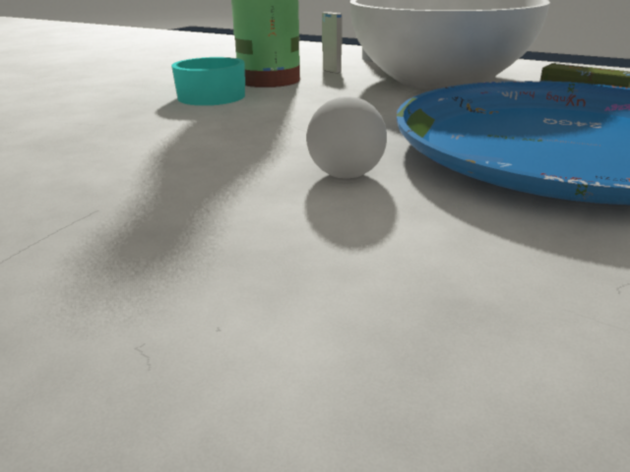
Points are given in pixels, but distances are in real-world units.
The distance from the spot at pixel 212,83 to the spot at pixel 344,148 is 0.20 m.
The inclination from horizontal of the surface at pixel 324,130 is 65 deg.
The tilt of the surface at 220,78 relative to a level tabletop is 88 deg.
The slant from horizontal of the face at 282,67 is 89 deg.
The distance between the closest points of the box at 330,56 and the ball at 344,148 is 0.25 m.
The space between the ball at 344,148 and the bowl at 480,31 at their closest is 0.15 m.
